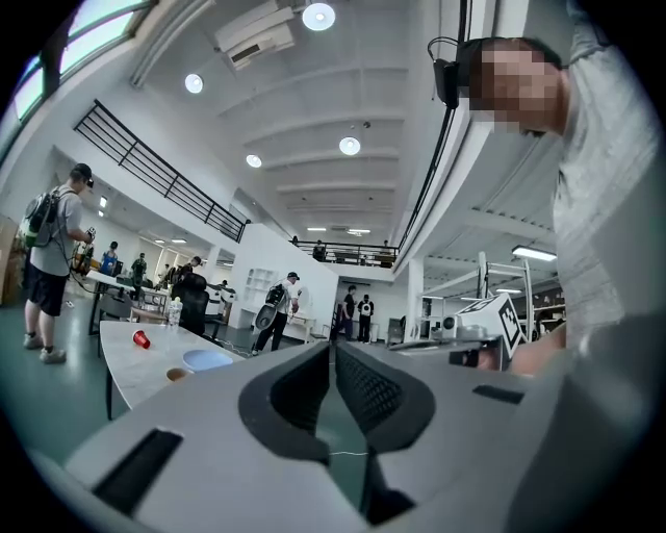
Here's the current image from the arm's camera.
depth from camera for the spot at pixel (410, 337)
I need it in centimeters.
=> 259.6 centimeters
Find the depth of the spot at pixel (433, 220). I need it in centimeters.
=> 193.1 centimeters
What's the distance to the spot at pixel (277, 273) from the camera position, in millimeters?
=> 4698 millimeters
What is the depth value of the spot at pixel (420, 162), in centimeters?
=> 337.7 centimeters
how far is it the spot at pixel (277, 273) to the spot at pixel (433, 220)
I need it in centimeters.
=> 425.1 centimeters
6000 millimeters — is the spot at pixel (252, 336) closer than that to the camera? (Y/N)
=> Y
